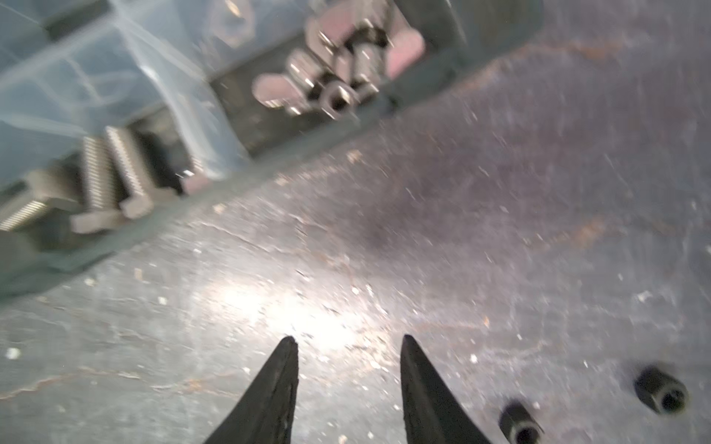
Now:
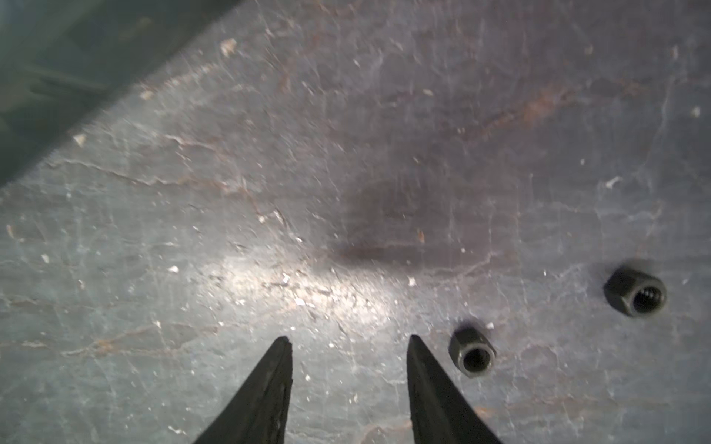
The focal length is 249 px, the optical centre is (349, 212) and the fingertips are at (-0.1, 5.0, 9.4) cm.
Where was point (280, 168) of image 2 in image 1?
[378, 252]
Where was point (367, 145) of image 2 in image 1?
[451, 243]
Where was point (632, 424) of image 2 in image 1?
out of view
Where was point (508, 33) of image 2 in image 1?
[569, 175]
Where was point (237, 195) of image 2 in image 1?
[338, 268]
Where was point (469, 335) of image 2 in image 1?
[520, 413]
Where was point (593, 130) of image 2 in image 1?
[629, 253]
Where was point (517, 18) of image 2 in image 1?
[577, 165]
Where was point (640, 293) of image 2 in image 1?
[668, 395]
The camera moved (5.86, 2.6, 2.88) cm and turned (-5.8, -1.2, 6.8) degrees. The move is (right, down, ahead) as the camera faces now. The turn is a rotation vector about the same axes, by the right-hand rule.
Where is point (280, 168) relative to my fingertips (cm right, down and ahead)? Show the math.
Match in image 1: (378, 252)
Lens distortion: small
Corrected for the turn = (378, 252) rotated by (5.8, 1.2, -6.8) degrees = (386, 223)
Disparity in x = 386 - 280 = 106 px
Pixels from centre = 386 - 349 = 37 px
Depth = (focal length * move right - pixels from centre * move ahead) / disparity = (249 * 5.86 - 37 * 2.88) / 106 = (1459.14 - 106.56) / 106 = 1352.58 / 106 = 12.8 cm
Right of the camera = (x - centre x) * depth / focal length = (280 - 349) * 12.8 / 249 = -3.5 cm
Down from the camera = (y - centre y) * depth / focal length = (168 - 212) * 12.8 / 249 = -2.3 cm
From the fingertips = (right, down, depth) - fingertips = (-3.5, -2.3, 12.8) - (-0.1, 5.0, 9.4) = (-3.4, -7.3, 3.4) cm
Between the fingers? no
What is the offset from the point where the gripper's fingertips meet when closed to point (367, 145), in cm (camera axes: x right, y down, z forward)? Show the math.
Match in image 1: (451, 243)
Lens distortion: small
Corrected for the turn = (451, 243) rotated by (5.8, 1.2, -6.8) degrees = (458, 205)
Disparity in x = 458 - 367 = 91 px
Pixels from centre = 458 - 349 = 109 px
Depth = (focal length * move right - pixels from centre * move ahead) / disparity = (249 * 5.86 - 109 * 2.88) / 91 = (1459.14 - 313.92) / 91 = 1145.22 / 91 = 12.6 cm
Right of the camera: about 0.9 cm
Down from the camera: about -3.2 cm
From the fingertips = (right, down, depth) - fingertips = (0.9, -3.2, 12.6) - (-0.1, 5.0, 9.4) = (1.0, -8.2, 3.2) cm
Between the fingers? no
